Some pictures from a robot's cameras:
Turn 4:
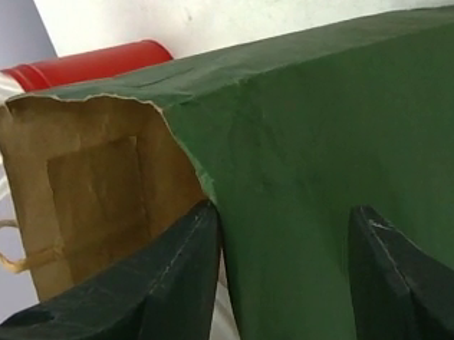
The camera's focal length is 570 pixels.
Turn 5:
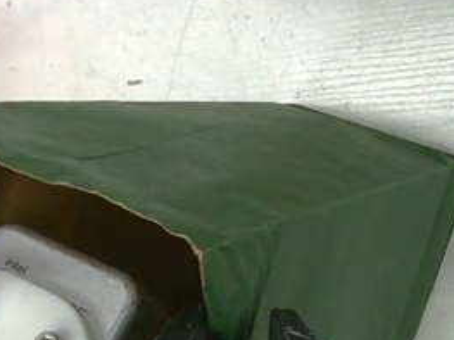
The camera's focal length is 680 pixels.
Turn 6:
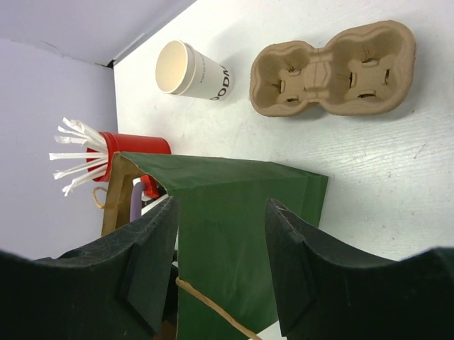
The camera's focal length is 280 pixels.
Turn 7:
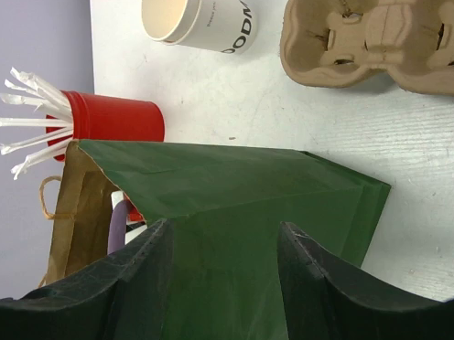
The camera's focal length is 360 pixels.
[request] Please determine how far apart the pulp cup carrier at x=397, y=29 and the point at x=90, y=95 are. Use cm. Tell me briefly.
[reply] Somewhere around 42.4cm.
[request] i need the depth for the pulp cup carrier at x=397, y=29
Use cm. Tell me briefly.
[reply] 29.3cm or so.
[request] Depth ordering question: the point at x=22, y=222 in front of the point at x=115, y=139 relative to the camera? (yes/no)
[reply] No.
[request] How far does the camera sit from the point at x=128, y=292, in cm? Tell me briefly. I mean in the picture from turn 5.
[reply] Around 15.4cm.
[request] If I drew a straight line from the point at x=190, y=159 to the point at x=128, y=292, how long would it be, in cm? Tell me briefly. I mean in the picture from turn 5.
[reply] They're about 4.9cm apart.
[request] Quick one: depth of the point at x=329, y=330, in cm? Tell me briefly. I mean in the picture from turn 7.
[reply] Roughly 7.1cm.
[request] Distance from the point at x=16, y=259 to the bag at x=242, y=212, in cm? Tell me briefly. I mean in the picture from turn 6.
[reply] Approximately 21.9cm.
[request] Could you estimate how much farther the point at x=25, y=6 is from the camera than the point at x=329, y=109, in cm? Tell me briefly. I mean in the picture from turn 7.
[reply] That's about 34.8cm.
